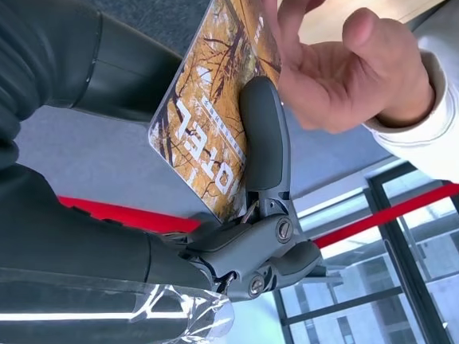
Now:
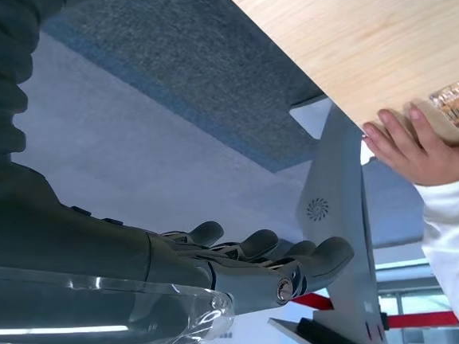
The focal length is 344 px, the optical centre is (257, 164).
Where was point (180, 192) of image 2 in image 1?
[84, 182]
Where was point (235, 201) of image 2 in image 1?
[147, 181]
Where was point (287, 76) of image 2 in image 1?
[178, 35]
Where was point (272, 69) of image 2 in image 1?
[163, 29]
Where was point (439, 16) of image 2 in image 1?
out of view
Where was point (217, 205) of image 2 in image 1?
[128, 189]
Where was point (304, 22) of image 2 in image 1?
out of view
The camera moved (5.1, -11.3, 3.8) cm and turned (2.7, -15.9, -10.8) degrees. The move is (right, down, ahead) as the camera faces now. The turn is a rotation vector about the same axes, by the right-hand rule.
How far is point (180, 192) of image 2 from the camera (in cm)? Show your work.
Same point in image 1: (84, 182)
Lens distortion: small
Corrected for the turn = (84, 182) rotated by (-2.7, 15.9, 10.8) degrees = (189, 175)
Disparity in y = 175 − 192 = -17 px
Pixels from centre = 175 − 164 = 11 px
Depth = (focal length × move down − pixels from centre × move ahead) / disparity = (344 × (-11.3) − 11 × 3.8) / (-17) = (-3887.2 − 41.8) / (-17) = -3929 / (-17) = 231.1 cm
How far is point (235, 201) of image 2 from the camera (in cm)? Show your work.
Same point in image 1: (147, 181)
Lens distortion: small
Corrected for the turn = (147, 181) rotated by (-2.7, 15.9, 10.8) degrees = (243, 185)
Disparity in y = 185 − 201 = -16 px
Pixels from centre = 185 − 164 = 21 px
Depth = (focal length × move down − pixels from centre × move ahead) / disparity = (344 × (-11.3) − 21 × 3.8) / (-16) = (-3887.2 − 79.8) / (-16) = -3967 / (-16) = 247.9 cm
